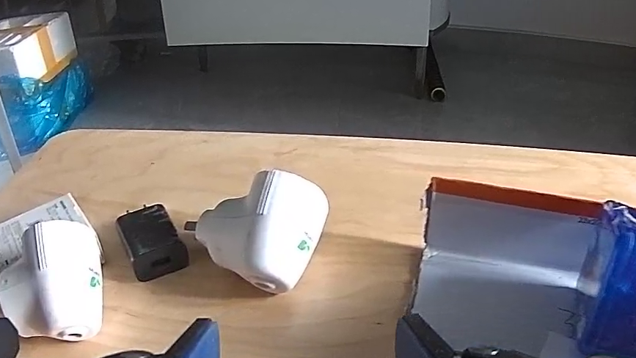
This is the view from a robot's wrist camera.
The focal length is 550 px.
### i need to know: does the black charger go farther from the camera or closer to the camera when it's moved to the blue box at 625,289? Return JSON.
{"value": "closer"}

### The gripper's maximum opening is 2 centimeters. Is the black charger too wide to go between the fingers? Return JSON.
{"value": true}

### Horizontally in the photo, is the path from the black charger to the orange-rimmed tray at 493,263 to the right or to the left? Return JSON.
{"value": "right"}

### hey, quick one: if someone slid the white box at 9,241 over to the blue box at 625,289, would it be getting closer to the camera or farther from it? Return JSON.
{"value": "closer"}

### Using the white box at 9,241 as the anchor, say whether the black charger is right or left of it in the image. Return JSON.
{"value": "right"}

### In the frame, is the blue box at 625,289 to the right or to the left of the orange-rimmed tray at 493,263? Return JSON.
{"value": "right"}

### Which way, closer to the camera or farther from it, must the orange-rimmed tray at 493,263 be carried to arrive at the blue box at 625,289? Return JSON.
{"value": "closer"}

